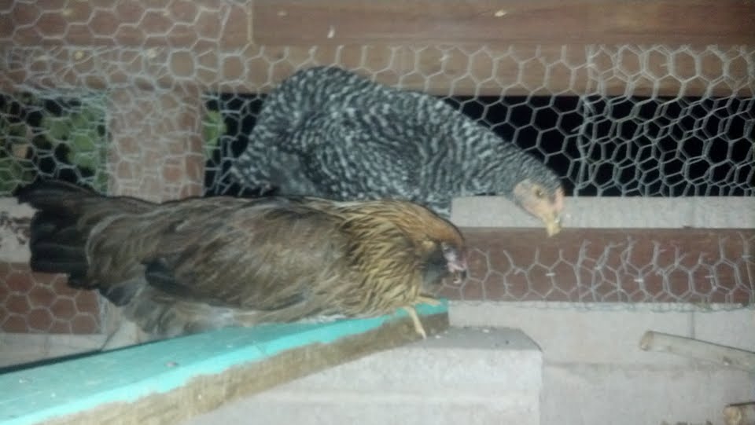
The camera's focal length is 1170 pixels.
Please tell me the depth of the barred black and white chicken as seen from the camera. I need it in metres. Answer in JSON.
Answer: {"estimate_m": 1.197}
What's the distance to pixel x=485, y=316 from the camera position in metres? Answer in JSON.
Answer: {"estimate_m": 1.284}
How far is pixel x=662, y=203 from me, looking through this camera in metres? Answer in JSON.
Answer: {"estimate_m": 1.260}
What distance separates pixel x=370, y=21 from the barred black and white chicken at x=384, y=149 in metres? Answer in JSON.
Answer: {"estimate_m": 0.131}
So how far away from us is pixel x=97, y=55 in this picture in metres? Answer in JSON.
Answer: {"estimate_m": 1.199}
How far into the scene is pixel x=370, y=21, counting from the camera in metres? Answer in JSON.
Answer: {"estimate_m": 1.193}
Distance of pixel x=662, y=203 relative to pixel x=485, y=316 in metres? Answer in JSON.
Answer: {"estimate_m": 0.227}
